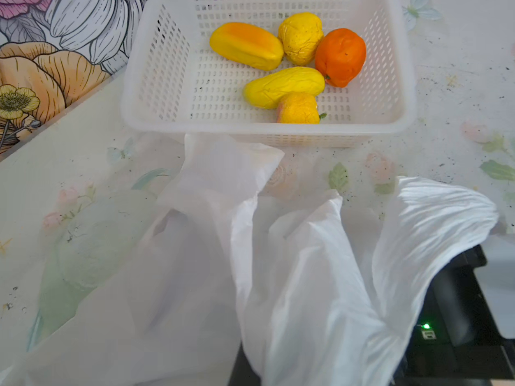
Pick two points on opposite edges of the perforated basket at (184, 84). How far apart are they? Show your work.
Real size: about 35.7 cm
Edges: (132, 52), (410, 59)
Apparent size = sqrt((410 - 132)^2 + (59 - 52)^2) = 278 px
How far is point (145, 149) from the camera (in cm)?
43.5
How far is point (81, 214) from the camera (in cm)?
39.8
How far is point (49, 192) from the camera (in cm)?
41.4
